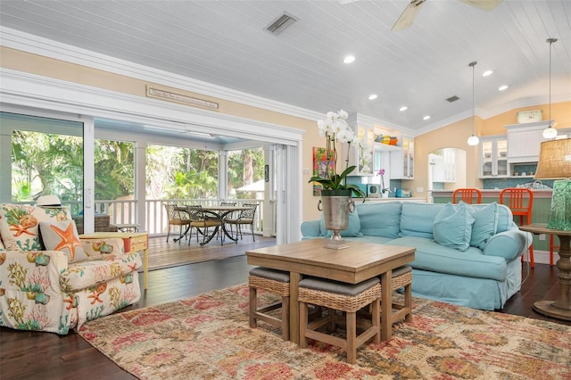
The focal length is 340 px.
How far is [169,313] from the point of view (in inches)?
113

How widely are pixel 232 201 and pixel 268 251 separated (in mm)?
6948

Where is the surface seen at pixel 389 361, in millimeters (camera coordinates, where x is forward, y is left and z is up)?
(2014, -614, -1015)

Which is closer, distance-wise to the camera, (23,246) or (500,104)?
(23,246)

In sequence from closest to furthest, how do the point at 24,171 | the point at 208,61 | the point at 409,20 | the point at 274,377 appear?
the point at 274,377 → the point at 409,20 → the point at 24,171 → the point at 208,61

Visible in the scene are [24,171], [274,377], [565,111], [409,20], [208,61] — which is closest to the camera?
[274,377]

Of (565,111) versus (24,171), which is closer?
(24,171)

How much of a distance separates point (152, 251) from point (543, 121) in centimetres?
854

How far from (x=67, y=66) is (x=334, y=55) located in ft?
10.4

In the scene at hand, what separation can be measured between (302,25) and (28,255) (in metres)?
3.43

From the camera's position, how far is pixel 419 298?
326cm

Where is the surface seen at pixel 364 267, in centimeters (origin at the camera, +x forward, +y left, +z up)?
(205, -48, -47)

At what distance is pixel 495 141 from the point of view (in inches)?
322

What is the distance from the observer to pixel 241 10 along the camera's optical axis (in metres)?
3.46

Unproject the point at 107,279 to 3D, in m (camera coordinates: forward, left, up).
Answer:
(2.79, 1.46, -0.73)

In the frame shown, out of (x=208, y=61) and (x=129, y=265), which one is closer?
(x=129, y=265)

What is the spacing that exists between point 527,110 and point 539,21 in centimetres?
397

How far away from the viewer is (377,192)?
7680mm

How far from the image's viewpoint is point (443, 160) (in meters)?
10.0

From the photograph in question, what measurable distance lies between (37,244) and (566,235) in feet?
14.4

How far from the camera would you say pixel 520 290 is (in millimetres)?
3578

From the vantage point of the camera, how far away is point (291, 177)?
20.1 feet

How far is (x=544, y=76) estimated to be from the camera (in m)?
6.66
